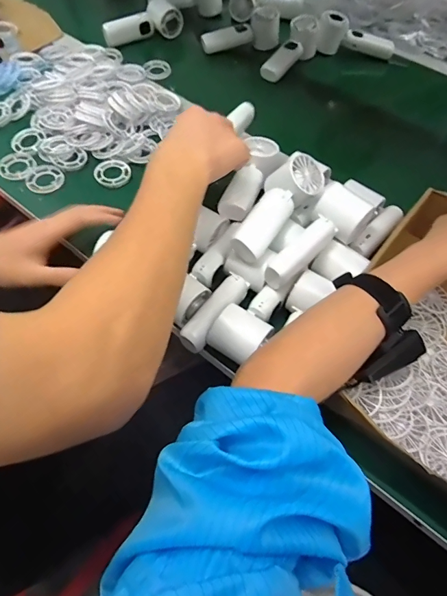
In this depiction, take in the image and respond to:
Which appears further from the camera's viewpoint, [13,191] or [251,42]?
[251,42]

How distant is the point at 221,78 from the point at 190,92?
0.079m

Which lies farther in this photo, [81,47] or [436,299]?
[81,47]

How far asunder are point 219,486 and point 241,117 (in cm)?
53.4

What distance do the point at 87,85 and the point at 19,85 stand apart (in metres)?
0.141

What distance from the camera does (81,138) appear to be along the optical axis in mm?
614

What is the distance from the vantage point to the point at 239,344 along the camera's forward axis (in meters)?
0.421

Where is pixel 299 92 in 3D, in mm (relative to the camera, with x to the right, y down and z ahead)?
(169, -456, 867)

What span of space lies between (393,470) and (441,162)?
605mm

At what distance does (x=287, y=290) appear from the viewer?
0.449 m

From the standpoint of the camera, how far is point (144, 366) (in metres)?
0.255

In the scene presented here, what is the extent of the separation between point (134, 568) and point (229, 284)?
0.296m

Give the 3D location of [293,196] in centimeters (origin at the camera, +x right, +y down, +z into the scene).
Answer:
(8.5, -12.3, 47.4)

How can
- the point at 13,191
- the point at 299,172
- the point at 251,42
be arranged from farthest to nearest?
the point at 251,42 → the point at 13,191 → the point at 299,172

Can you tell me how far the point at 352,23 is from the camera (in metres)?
0.854

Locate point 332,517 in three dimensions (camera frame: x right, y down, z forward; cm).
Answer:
(5.9, 11.9, 21.2)

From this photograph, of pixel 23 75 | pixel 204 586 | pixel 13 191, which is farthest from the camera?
pixel 23 75

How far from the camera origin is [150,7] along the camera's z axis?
0.795 meters

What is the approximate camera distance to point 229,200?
49.5 cm

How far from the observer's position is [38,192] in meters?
0.565

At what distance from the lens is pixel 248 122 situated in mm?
607

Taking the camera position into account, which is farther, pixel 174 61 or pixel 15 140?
pixel 174 61

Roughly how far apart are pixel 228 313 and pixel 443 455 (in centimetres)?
24.9
